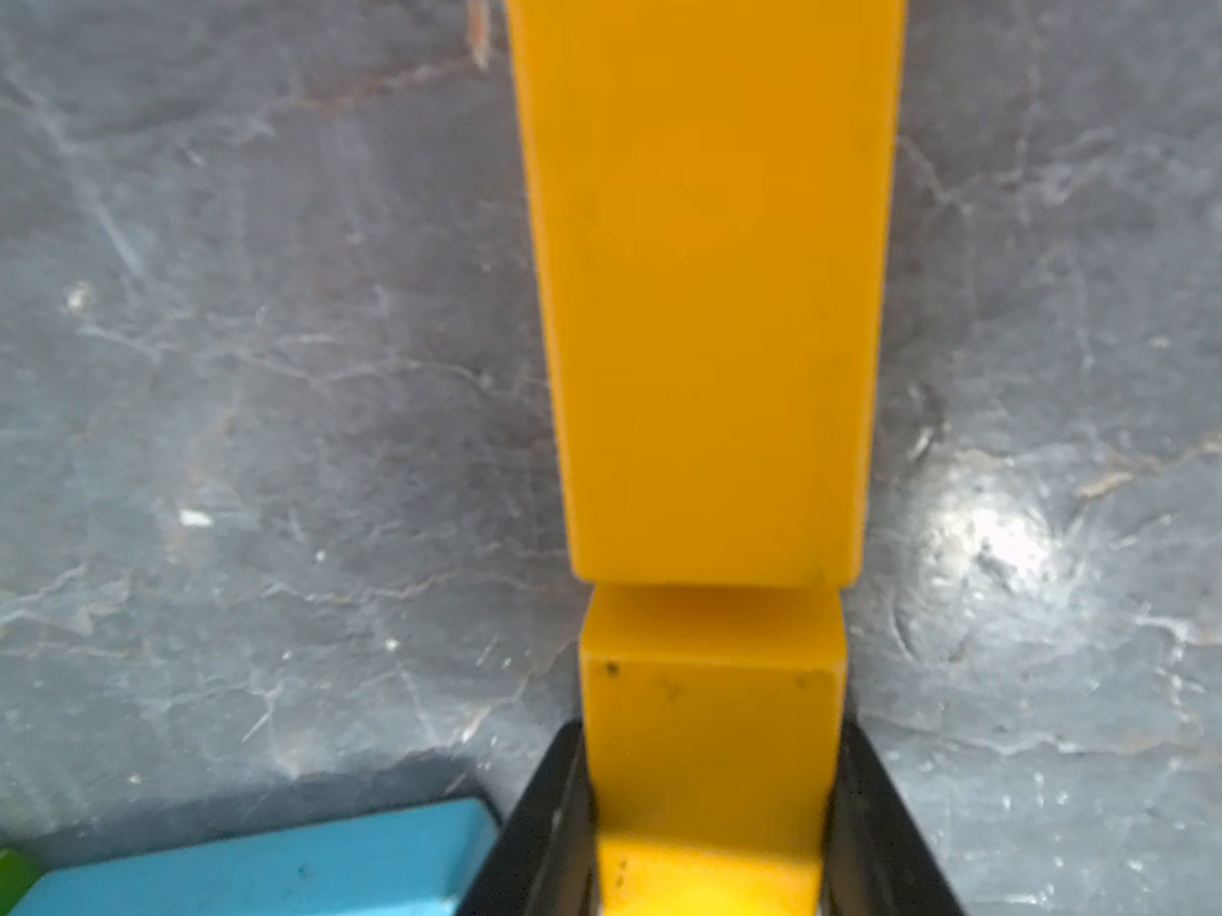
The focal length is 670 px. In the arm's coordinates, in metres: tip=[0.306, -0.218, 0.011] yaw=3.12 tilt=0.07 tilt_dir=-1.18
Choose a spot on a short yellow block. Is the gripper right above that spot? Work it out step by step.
Short yellow block: at (709, 695)
Where the gripper would land: (706, 762)
Offset right in the picture ≈ 0.000 m
Offset up in the picture ≈ 0.024 m
Picture right, in the arm's axes = (cos(yaw), sin(yaw)) = (cos(3.12), sin(3.12)) = (-1.000, 0.022)
Picture up, in the arm's axes = (-sin(yaw), cos(yaw)) = (-0.022, -1.000)
Move = offset right × picture right + offset up × picture up = 0.000 × (-1.000, 0.022) + 0.024 × (-0.022, -1.000) = (-0.001, -0.024) m
New position = tip + move = (0.306, -0.218) + (-0.001, -0.024) = (0.305, -0.242) m
Distance to move = √((-0.001)² + (-0.024)²) = 0.024 m
Lined up (within 0.02 m)? 0.024 ≥ 0.02, so no
